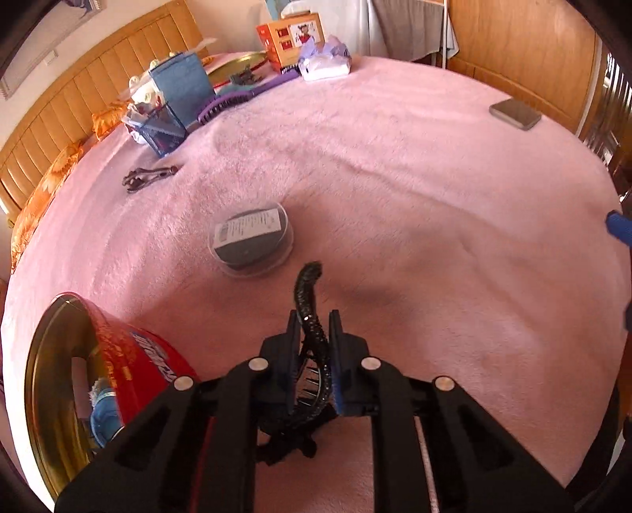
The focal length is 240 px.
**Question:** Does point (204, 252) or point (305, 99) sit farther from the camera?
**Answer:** Point (305, 99), by depth.

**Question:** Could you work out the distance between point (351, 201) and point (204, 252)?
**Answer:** My estimate is 14.9 centimeters.

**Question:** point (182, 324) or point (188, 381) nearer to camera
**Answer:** It's point (188, 381).

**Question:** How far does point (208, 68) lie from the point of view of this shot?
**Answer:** 76.3 centimeters from the camera.

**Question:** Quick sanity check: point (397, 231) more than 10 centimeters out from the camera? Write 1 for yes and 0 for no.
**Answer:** 1

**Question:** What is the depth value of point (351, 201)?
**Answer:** The depth is 22.1 centimeters.

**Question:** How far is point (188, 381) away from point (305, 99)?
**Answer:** It's about 44.0 centimeters.

